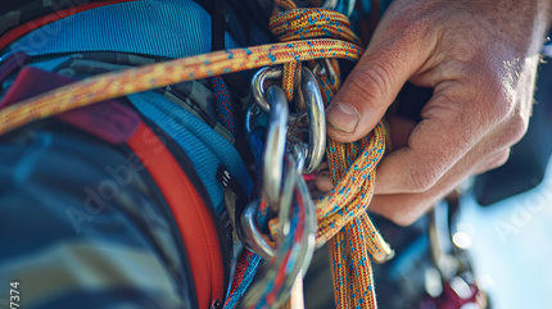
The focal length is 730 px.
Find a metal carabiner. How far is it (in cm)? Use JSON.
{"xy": [275, 146], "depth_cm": 44.4}
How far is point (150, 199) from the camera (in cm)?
43.0
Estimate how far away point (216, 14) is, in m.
0.52
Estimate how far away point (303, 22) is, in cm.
53.7
